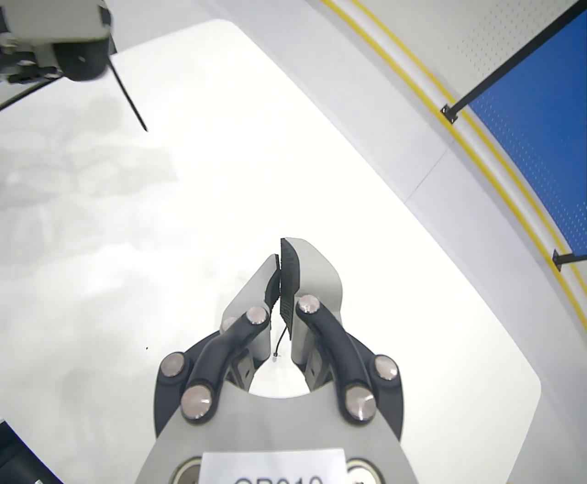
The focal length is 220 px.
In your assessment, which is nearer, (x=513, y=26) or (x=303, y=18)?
(x=513, y=26)

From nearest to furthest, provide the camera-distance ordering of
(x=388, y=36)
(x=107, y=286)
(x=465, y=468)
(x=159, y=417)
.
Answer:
(x=159, y=417)
(x=107, y=286)
(x=465, y=468)
(x=388, y=36)

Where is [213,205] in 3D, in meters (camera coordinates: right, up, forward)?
(-0.102, 0.040, 0.304)

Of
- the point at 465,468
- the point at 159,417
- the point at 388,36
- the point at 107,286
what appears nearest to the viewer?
the point at 159,417

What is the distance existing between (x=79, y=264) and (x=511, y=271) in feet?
6.873

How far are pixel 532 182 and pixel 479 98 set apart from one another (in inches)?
28.03

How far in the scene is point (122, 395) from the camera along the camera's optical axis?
0.226 metres

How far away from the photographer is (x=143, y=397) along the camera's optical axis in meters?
0.231

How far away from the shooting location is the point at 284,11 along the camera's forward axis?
135.6 cm

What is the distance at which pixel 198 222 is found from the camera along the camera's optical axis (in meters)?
0.293

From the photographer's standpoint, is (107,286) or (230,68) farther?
(230,68)

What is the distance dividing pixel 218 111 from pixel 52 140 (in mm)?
214

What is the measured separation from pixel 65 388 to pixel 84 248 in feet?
0.482

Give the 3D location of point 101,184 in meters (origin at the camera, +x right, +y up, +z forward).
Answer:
(-0.229, 0.062, 0.268)

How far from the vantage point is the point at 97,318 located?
0.775 feet

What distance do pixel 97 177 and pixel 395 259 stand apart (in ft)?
1.439

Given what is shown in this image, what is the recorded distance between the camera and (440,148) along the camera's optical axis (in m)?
1.511

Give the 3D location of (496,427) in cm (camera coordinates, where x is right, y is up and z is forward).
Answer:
(36.1, -33.2, 34.6)

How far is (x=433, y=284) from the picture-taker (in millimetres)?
381

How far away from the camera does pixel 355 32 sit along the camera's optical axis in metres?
1.520

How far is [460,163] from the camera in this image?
5.015 ft

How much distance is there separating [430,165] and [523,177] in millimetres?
793
